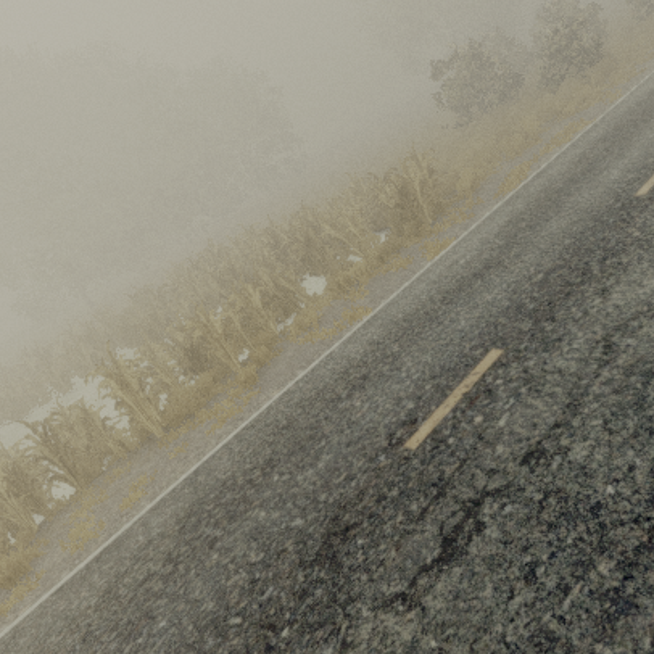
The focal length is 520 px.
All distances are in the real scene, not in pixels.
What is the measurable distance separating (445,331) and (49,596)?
644 centimetres

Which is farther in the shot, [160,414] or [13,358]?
[13,358]

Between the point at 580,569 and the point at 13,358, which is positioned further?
the point at 13,358

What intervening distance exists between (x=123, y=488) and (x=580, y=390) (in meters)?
7.57

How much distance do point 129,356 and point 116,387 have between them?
1163cm

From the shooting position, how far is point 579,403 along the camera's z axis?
492 cm

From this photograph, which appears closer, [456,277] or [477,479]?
[477,479]

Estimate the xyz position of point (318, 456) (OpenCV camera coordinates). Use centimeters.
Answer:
(-11, 157, 636)

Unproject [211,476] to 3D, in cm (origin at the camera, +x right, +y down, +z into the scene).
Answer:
(-164, 211, 744)

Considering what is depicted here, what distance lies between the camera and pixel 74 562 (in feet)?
25.2

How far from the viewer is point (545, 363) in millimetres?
5682

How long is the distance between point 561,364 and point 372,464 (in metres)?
2.28

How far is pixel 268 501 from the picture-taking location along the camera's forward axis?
6084 mm

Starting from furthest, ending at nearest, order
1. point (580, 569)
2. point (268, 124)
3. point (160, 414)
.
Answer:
point (268, 124)
point (160, 414)
point (580, 569)

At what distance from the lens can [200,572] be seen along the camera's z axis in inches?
220

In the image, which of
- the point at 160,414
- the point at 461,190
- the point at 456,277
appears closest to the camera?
the point at 456,277

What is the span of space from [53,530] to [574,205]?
10.8m

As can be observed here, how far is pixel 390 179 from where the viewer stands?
44.0ft

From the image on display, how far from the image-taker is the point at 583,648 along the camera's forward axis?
322 cm
